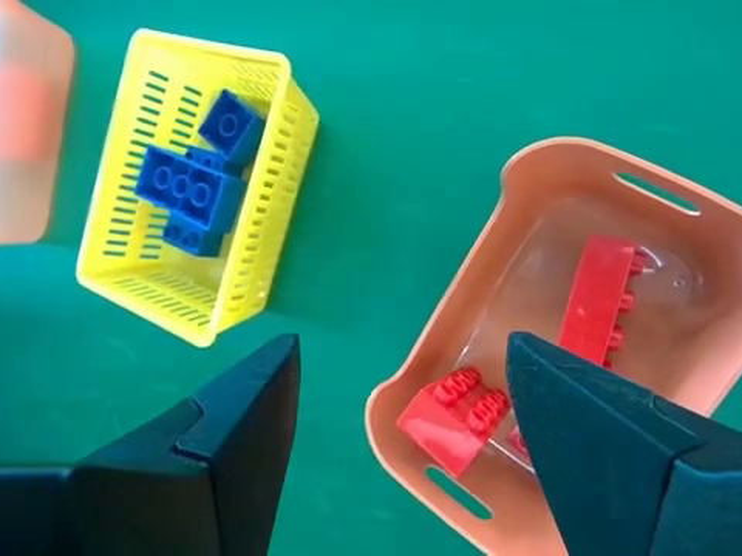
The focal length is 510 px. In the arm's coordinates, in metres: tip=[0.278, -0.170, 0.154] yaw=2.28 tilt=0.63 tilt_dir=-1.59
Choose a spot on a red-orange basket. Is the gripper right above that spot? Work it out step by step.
Red-orange basket: pixel (677, 328)
Going straight down, the gripper lands at: (543, 329)
Error right in the picture ≈ 0.057 m
Error up in the picture ≈ 0.002 m
Picture right, in the arm's axes = (cos(yaw), sin(yaw)) = (cos(2.28), sin(2.28)) = (-0.651, 0.759)
Picture up, in the arm's axes = (-sin(yaw), cos(yaw)) = (-0.759, -0.651)
Move = error right · picture right + error up · picture up = 0.057 · (-0.651, 0.759) + 0.002 · (-0.759, -0.651) = (-0.039, 0.042) m
Goal = tip + move = (0.278, -0.170) + (-0.039, 0.042) = (0.239, -0.128) m
Distance to move = √((-0.039)² + 0.042²) = 0.057 m
Lined up (within 0.02 m)? 0.057 ≥ 0.02, so no
